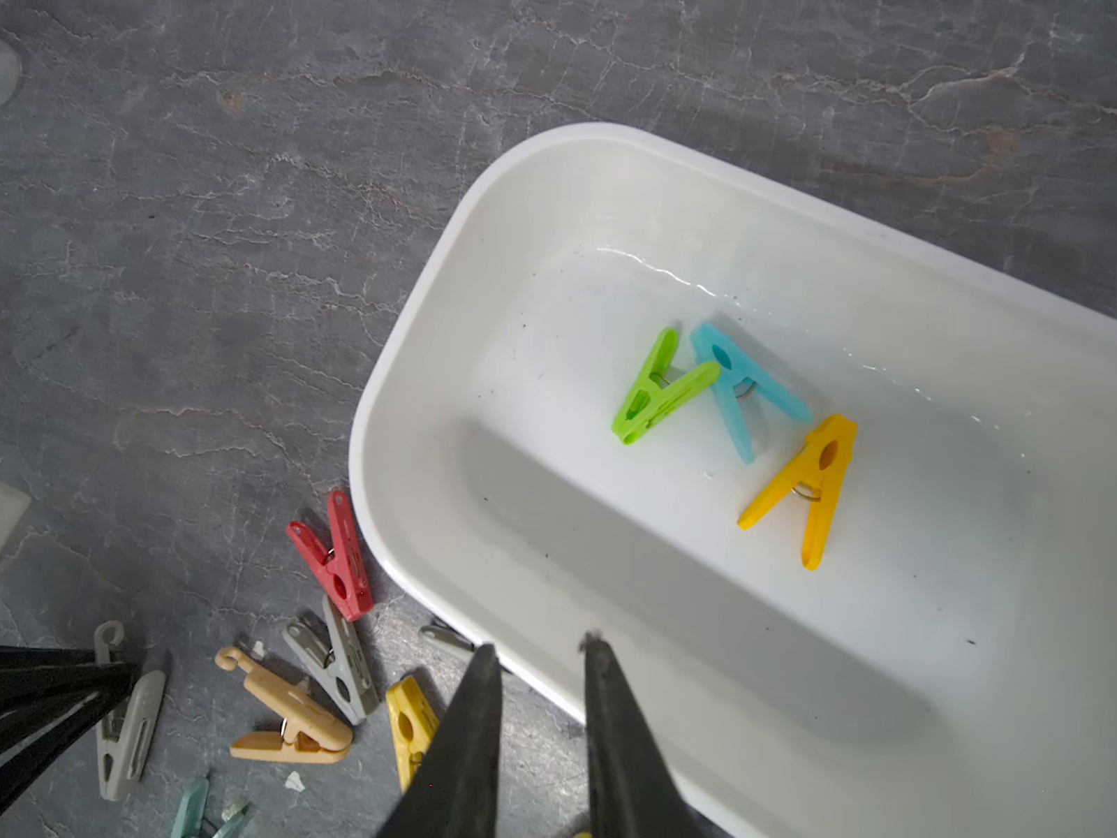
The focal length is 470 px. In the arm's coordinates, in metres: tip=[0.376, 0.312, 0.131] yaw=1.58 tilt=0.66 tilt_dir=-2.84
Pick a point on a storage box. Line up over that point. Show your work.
Storage box: pixel (433, 347)
Going straight down, the gripper lands at: (590, 579)
Offset right in the image ≈ -0.052 m
Offset up in the image ≈ 0.083 m
Image right, in the arm's axes = (cos(yaw), sin(yaw)) = (cos(1.58), sin(1.58)) = (-0.009, 1.000)
Image up, in the arm's axes = (-sin(yaw), cos(yaw)) = (-1.000, -0.009)
Move = offset right × image right + offset up × image up = -0.052 × (-0.009, 1.000) + 0.083 × (-1.000, -0.009) = (-0.083, -0.053) m
Target = tip + move = (0.376, 0.312) + (-0.083, -0.053) = (0.293, 0.259) m
Length of the move = √((-0.083)² + (-0.053)²) = 0.098 m
Lined up before the move (within 0.02 m)? 0.098 ≥ 0.02, so no
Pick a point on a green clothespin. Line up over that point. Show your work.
Green clothespin: pixel (658, 391)
Going straight down, the gripper lands at: (590, 579)
Offset right in the image ≈ 0.030 m
Offset up in the image ≈ 0.072 m
Image right, in the arm's axes = (cos(yaw), sin(yaw)) = (cos(1.58), sin(1.58)) = (-0.009, 1.000)
Image up, in the arm's axes = (-sin(yaw), cos(yaw)) = (-1.000, -0.009)
Move = offset right × image right + offset up × image up = 0.030 × (-0.009, 1.000) + 0.072 × (-1.000, -0.009) = (-0.072, 0.029) m
Target = tip + move = (0.376, 0.312) + (-0.072, 0.029) = (0.304, 0.341) m
Length of the move = √((-0.072)² + 0.029²) = 0.078 m
Lined up before the move (within 0.02 m)? 0.078 ≥ 0.02, so no
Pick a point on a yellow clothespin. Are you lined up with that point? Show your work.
Yellow clothespin: pixel (810, 487)
Going straight down, the gripper lands at: (590, 579)
Offset right in the image ≈ 0.086 m
Offset up in the image ≈ 0.036 m
Image right, in the arm's axes = (cos(yaw), sin(yaw)) = (cos(1.58), sin(1.58)) = (-0.009, 1.000)
Image up, in the arm's axes = (-sin(yaw), cos(yaw)) = (-1.000, -0.009)
Move = offset right × image right + offset up × image up = 0.086 × (-0.009, 1.000) + 0.036 × (-1.000, -0.009) = (-0.037, 0.086) m
Target = tip + move = (0.376, 0.312) + (-0.037, 0.086) = (0.339, 0.398) m
Length of the move = √((-0.037)² + 0.086²) = 0.094 m
Lined up (within 0.02 m)? 0.094 ≥ 0.02, so no
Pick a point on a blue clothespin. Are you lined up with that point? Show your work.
Blue clothespin: pixel (741, 391)
Going straight down, the gripper lands at: (590, 579)
Offset right in the image ≈ 0.064 m
Offset up in the image ≈ 0.072 m
Image right, in the arm's axes = (cos(yaw), sin(yaw)) = (cos(1.58), sin(1.58)) = (-0.009, 1.000)
Image up, in the arm's axes = (-sin(yaw), cos(yaw)) = (-1.000, -0.009)
Move = offset right × image right + offset up × image up = 0.064 × (-0.009, 1.000) + 0.072 × (-1.000, -0.009) = (-0.073, 0.063) m
Target = tip + move = (0.376, 0.312) + (-0.073, 0.063) = (0.303, 0.375) m
Length of the move = √((-0.073)² + 0.063²) = 0.096 m
Lined up (within 0.02 m)? 0.096 ≥ 0.02, so no
